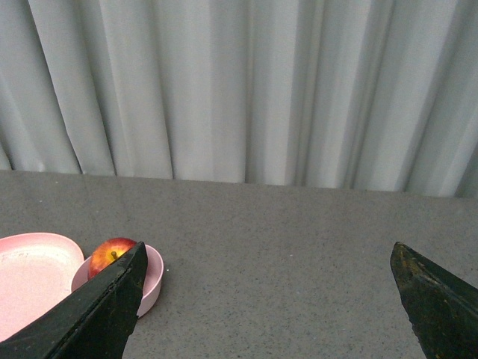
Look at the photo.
Specify the displacement of the fingertips to the bowl at x=151, y=287, resolved along the gripper's left-right, up-down and forward-back axes. A rough figure will do.
left by 131 mm / down by 264 mm / forward by 210 mm
sideways offset the apple vs gripper
A rough figure will do.
left by 169 mm
find the forward offset of the apple from the fingertips along the approach axis
A rough figure will do.
210 mm
